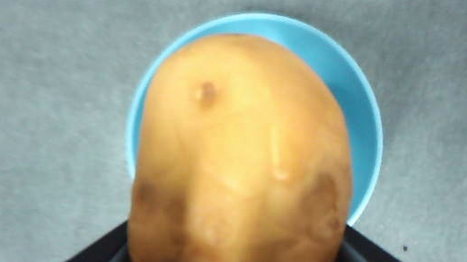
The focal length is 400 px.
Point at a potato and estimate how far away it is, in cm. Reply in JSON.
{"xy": [242, 191], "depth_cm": 7.9}
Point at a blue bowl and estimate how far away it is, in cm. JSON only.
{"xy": [326, 56], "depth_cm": 19.6}
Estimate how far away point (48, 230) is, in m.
0.272
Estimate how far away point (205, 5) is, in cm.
25.3
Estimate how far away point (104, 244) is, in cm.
10.3
